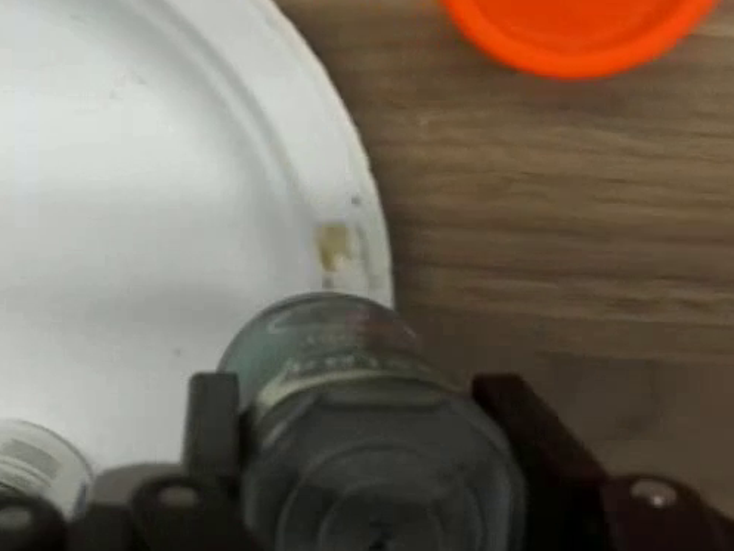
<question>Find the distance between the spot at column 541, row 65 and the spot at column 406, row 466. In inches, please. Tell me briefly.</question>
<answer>Looks like 3.2 in.</answer>
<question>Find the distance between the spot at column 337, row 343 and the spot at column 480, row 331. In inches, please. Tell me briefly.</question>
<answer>Looks like 4.0 in.</answer>
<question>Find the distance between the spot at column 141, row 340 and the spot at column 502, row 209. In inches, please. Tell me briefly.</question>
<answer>Looks like 3.6 in.</answer>
